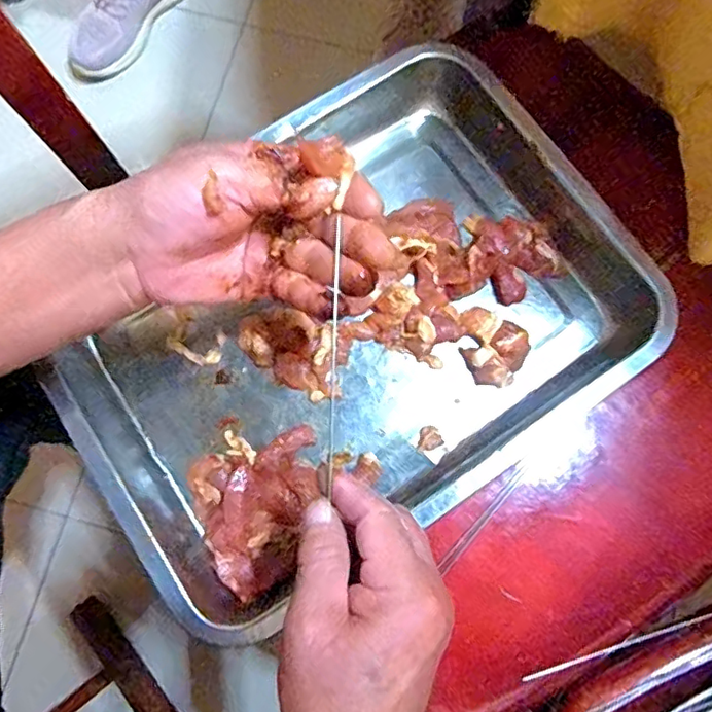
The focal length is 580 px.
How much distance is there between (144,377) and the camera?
1.266 feet

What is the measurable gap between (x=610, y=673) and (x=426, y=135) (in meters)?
0.38

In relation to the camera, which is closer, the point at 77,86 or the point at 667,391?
the point at 667,391

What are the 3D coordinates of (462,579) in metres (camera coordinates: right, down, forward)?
(0.065, 0.138, 0.359)

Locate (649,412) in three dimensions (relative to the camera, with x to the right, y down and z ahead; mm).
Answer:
(194, 37, 385)

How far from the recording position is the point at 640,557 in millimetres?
368

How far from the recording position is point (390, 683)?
0.753 ft

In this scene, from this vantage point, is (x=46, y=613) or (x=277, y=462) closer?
(x=277, y=462)

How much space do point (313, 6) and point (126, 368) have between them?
2.487 ft

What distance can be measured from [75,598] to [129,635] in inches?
3.28

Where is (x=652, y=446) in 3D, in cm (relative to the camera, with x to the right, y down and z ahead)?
(19.4, 5.9, 38.1)

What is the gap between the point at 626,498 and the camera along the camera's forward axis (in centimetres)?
37.3

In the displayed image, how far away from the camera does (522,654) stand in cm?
35.2

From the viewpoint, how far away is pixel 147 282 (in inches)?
11.45

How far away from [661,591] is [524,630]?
9.2 centimetres

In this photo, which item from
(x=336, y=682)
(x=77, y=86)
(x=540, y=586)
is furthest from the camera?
(x=77, y=86)

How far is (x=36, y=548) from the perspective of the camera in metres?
0.77

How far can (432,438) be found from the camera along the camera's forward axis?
1.223ft

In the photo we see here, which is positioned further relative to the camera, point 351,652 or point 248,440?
point 248,440

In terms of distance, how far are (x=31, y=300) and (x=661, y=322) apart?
347mm

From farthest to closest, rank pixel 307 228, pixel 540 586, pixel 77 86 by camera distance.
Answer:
1. pixel 77 86
2. pixel 540 586
3. pixel 307 228

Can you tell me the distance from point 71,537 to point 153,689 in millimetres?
221

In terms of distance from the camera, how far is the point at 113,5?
877mm
